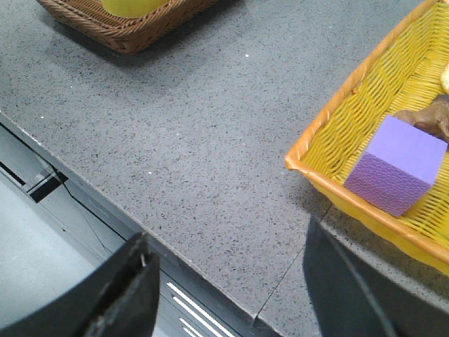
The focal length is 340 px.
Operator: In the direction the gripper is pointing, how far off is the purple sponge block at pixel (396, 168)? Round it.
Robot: 18 centimetres
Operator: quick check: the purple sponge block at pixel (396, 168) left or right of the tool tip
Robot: right
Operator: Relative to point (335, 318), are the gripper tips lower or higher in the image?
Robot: higher
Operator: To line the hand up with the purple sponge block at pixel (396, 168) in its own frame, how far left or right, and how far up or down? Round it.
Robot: right by 15 centimetres; down by 4 centimetres
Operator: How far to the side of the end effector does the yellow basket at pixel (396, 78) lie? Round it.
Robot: right by 22 centimetres
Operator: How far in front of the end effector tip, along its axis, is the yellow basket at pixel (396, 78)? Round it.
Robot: 36 centimetres
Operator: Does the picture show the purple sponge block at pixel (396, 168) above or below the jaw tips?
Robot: above
